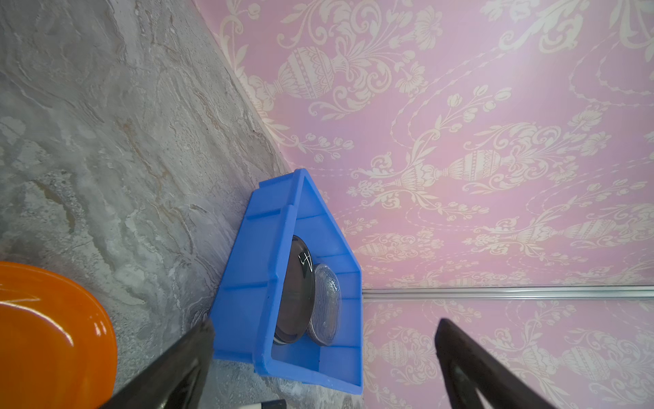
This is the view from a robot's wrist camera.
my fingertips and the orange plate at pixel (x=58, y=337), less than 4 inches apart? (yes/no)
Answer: no
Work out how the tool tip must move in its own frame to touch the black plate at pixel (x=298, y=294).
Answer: left: 1.7 inches; down: 8.7 inches; forward: 8.6 inches
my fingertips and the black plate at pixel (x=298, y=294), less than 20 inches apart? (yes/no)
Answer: yes
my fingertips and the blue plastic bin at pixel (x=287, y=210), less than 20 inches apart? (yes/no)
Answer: yes
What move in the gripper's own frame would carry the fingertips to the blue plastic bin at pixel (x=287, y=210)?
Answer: left: 1.8 inches; down: 2.0 inches; forward: 7.4 inches
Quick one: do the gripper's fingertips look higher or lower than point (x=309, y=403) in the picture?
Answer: higher
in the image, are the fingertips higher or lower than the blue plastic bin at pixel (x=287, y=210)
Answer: lower
